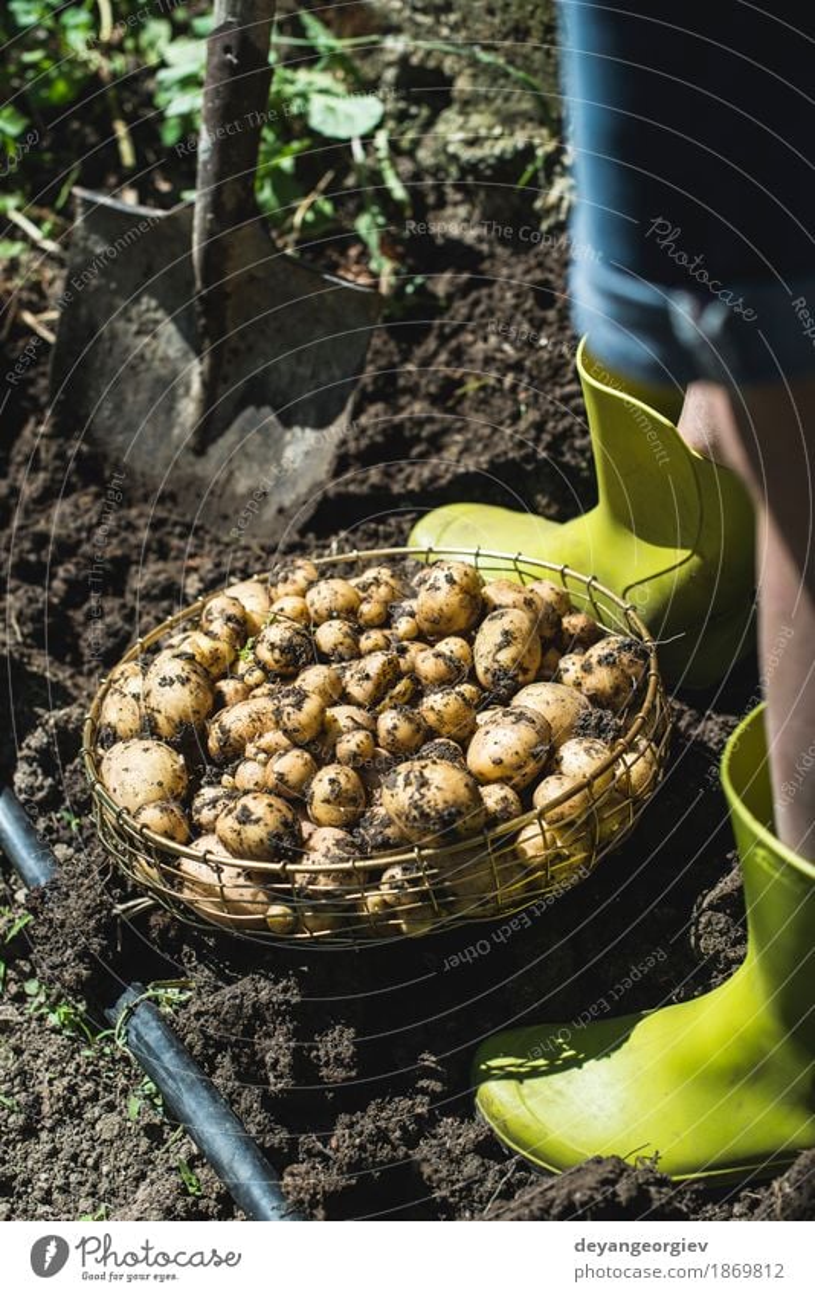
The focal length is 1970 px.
The length of the wire basket seen at (421, 867) is about 0.35 m.
Physically, the pile of potato seen at (373, 742) is about 0.35 m in length.
The shovel blade has a width of 0.23 m.
